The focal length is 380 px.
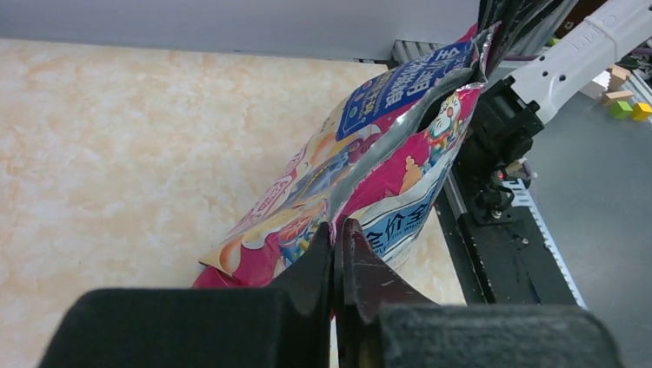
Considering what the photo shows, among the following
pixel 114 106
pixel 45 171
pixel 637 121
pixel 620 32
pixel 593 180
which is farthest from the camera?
pixel 637 121

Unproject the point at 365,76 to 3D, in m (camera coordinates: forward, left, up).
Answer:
(0.664, -0.071, 0.191)

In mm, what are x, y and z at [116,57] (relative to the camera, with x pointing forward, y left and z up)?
(581, 321, 194)

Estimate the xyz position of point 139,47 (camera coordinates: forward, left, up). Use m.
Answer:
(0.613, 0.301, 0.222)

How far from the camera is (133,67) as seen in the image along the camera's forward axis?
57.7cm

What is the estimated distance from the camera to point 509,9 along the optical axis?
0.664 feet

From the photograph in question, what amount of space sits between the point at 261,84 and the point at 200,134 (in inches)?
5.46

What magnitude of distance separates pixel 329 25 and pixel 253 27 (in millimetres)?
139

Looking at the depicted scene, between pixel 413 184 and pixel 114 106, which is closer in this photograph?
pixel 413 184

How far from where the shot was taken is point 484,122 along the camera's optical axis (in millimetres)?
474

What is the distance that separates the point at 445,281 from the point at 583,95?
565 mm

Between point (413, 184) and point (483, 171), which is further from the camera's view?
point (483, 171)

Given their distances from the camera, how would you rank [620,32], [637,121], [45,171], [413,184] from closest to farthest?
[413,184] → [620,32] → [45,171] → [637,121]

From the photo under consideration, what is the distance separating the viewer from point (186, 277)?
0.415 meters

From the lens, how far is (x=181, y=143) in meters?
0.513

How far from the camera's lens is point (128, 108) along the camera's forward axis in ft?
1.746

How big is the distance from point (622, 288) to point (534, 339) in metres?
0.625

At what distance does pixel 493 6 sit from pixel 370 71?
47.8cm

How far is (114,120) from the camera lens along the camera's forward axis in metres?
0.516

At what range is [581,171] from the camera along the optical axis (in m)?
0.618

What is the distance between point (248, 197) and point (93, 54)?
34.6 cm

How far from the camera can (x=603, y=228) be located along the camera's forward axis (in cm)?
55.4

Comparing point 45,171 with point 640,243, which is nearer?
point 45,171
